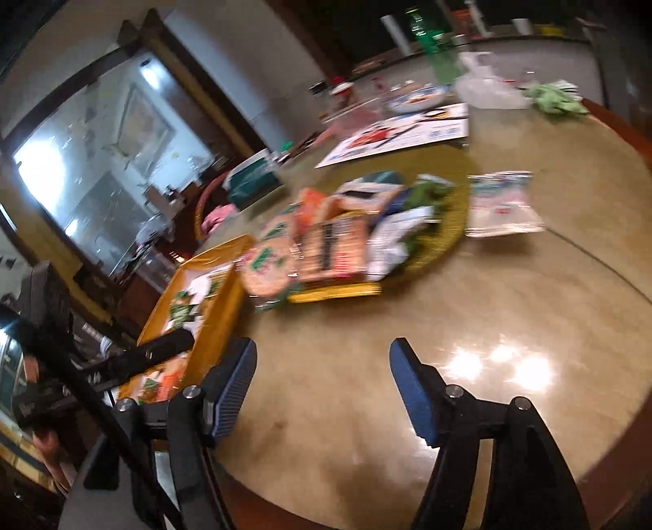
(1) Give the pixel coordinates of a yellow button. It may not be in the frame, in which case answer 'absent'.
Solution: absent
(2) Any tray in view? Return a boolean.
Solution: true
